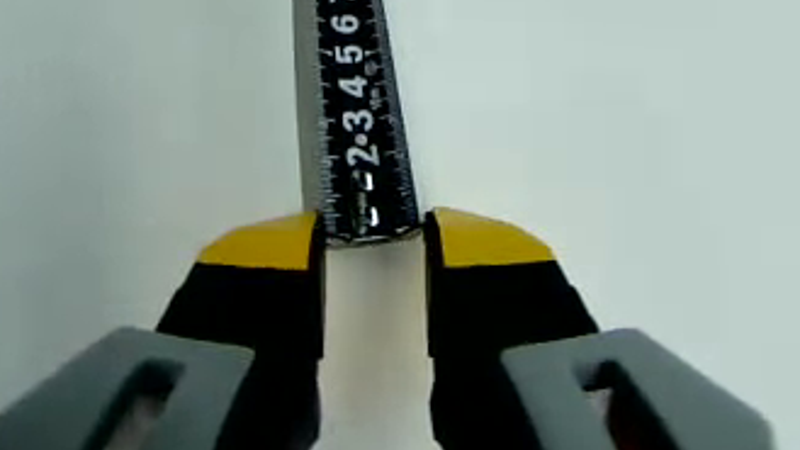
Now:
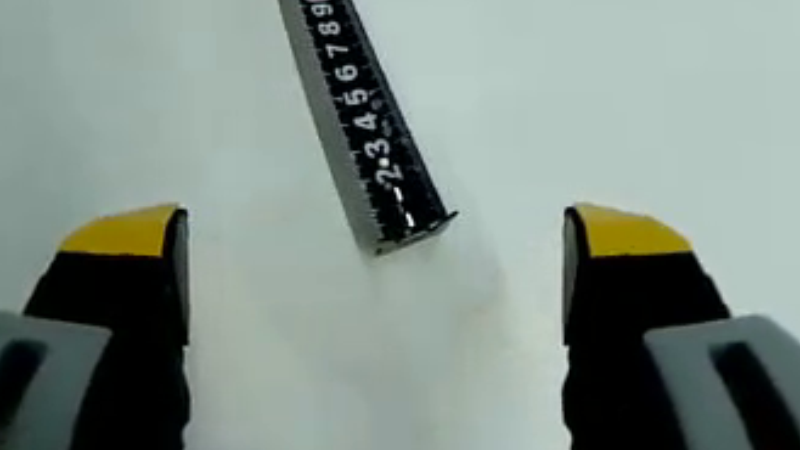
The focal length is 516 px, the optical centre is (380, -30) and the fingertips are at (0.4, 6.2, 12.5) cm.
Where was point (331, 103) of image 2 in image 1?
[318, 55]
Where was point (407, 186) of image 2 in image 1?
[381, 174]
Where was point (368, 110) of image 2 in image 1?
[359, 73]
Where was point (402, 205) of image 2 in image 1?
[368, 196]
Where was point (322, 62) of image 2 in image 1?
[319, 5]
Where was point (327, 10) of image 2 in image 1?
out of view
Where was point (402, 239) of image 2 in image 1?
[355, 238]
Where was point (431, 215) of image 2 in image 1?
[400, 216]
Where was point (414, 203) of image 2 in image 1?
[383, 196]
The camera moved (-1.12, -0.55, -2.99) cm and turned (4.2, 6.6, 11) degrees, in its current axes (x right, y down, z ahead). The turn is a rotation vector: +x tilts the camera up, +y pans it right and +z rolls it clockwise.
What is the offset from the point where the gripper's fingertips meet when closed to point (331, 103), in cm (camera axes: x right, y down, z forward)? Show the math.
In image 1: (318, 55)
Lens distortion: small
Without the rotation = (318, 55) rotated by (-4.2, -6.6, -11) degrees = (277, 113)
Parallax in x = 277 − 331 = -54 px
Pixels from centre = 277 − 380 = -103 px
Depth = (focal length × move right − pixels from centre × move ahead) / parallax = (516 × (-1.12) − (-103) × (-2.99)) / (-54) = (-577.92 − 307.97) / (-54) = -885.89 / (-54) = 16.4 cm
Right of the camera = (x − centre x) × depth / focal length = (331 − 380) × 16.4 / 516 = -1.6 cm
Down from the camera = (y − centre y) × depth / focal length = (103 − (-30)) × 16.4 / 516 = 4.2 cm
Offset = (right, down, depth) − fingertips = (-1.6, 4.2, 16.4) − (0.4, 6.2, 12.5) = (-2.0, -2.0, 3.9) cm
Is that point where the fingertips would close? no
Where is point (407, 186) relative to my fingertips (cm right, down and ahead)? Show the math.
In image 1: (381, 174)
Lens distortion: small
Without the rotation = (381, 174) rotated by (-4.2, -6.6, -11) degrees = (365, 221)
Parallax in x = 365 − 407 = -42 px
Pixels from centre = 365 − 380 = -15 px
Depth = (focal length × move right − pixels from centre × move ahead) / parallax = (516 × (-1.12) − (-15) × (-2.99)) / (-42) = (-577.92 − 44.85) / (-42) = -622.77 / (-42) = 14.8 cm
Right of the camera ≈ 0.8 cm
Down from the camera ≈ 6.6 cm
Offset = (right, down, depth) − fingertips = (0.8, 6.6, 14.8) − (0.4, 6.2, 12.5) = (0.4, 0.4, 2.3) cm
Is that point where the fingertips would close? no
